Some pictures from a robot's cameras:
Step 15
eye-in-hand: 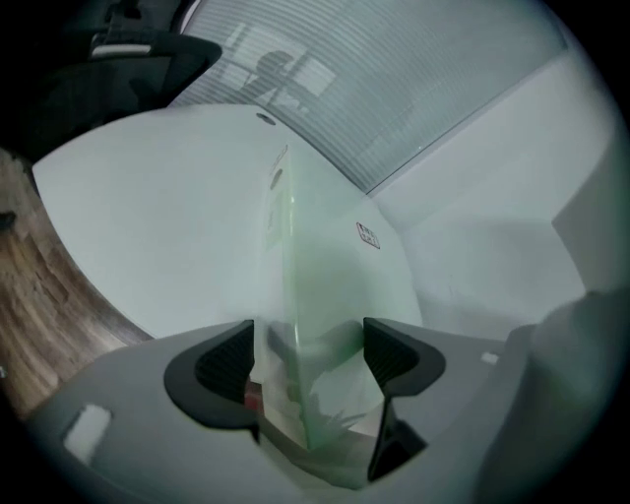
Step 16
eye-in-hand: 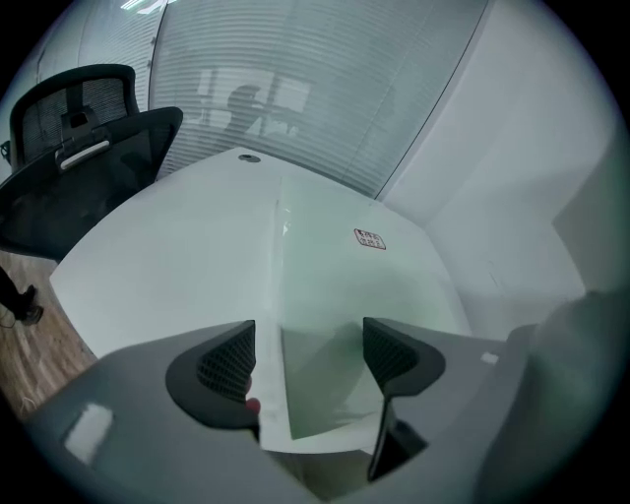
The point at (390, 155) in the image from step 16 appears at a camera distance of 43.8 cm.
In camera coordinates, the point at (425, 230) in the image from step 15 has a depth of 58.8 cm.
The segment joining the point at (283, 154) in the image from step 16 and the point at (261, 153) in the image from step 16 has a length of 8.1 cm.
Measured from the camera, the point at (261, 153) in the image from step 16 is 46.6 cm away.
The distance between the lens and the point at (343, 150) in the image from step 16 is 45.0 cm.
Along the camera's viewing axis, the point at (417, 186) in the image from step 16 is 48.3 cm out.
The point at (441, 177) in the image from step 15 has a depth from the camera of 46.9 cm.
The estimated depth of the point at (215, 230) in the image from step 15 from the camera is 14.0 cm.
